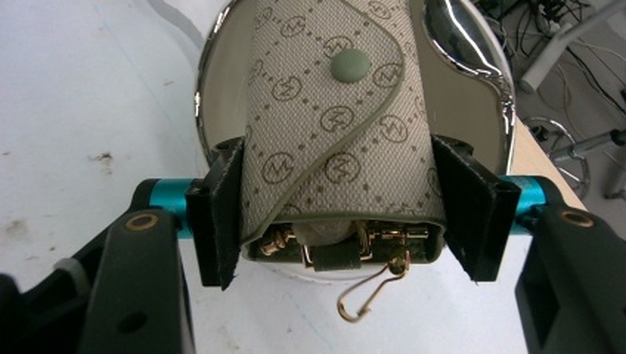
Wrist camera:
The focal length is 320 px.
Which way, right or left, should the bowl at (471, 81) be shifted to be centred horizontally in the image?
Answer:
left
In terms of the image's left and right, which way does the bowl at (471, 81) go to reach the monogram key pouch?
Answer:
left
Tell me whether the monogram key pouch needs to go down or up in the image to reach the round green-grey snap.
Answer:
up
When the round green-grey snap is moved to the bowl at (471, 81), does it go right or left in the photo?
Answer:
right
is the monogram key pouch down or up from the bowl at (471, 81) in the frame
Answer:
down
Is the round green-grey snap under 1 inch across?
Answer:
yes
